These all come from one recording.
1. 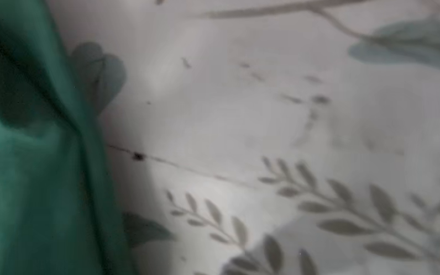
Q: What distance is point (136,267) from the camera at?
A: Its depth is about 10.7 centimetres.
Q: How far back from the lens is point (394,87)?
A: Roughly 8.1 centimetres from the viewpoint.
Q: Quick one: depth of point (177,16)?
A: 8.8 centimetres from the camera.
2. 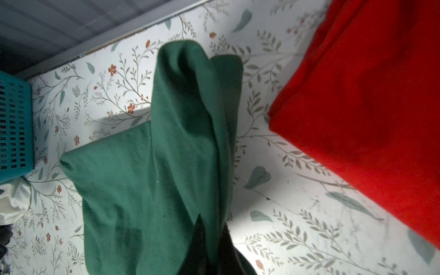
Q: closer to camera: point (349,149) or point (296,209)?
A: Point (349,149).
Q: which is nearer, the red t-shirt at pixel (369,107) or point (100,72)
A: Looks like the red t-shirt at pixel (369,107).
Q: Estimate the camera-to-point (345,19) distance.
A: Estimated at 11.9 centimetres.
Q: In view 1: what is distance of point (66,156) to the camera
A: Roughly 8.9 centimetres.
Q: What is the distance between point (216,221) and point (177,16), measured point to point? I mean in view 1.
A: Roughly 4.8 centimetres.
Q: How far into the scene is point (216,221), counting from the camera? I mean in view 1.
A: About 9.7 centimetres from the camera.
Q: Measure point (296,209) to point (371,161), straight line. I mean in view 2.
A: Just about 7.7 centimetres.
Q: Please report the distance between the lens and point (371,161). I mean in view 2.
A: Approximately 10.5 centimetres.
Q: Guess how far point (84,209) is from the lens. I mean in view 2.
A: Maybe 21.8 centimetres.
